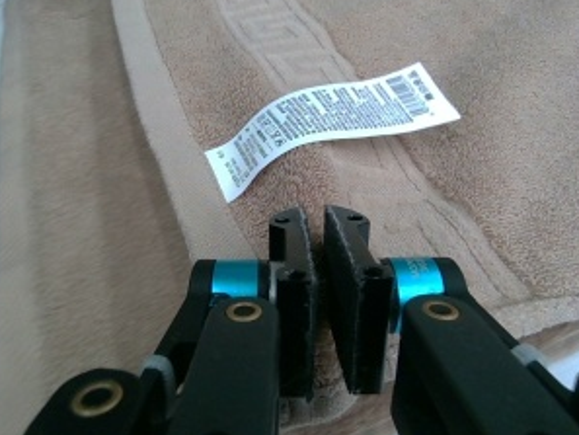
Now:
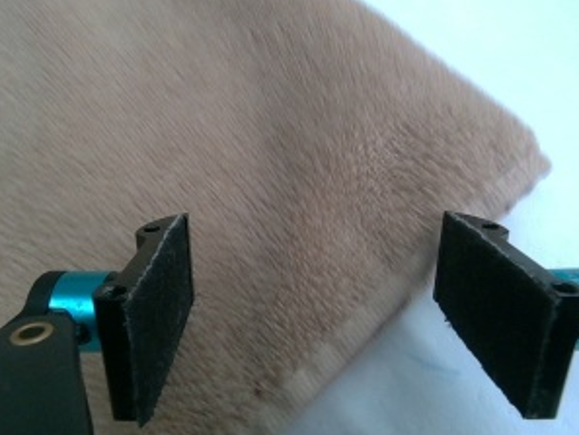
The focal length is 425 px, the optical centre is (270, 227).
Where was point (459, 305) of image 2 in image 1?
on the gripper
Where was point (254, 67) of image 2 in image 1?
out of view
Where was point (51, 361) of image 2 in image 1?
on the gripper
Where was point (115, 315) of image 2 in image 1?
on the gripper
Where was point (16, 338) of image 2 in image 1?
on the gripper
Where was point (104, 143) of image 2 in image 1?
out of view
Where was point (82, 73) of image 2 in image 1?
[567, 37]
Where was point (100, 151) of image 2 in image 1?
out of view
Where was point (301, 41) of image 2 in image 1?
out of view
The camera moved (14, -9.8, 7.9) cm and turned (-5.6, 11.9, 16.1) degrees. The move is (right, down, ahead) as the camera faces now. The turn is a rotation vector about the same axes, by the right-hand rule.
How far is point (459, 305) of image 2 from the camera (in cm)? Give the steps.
Match in image 1: it moves with the camera, so can't triangulate
Depth by eye ≈ 8.8 cm
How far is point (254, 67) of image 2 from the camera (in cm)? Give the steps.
Match in image 1: out of view, so can't triangulate
Depth by eye ≈ 14.2 cm
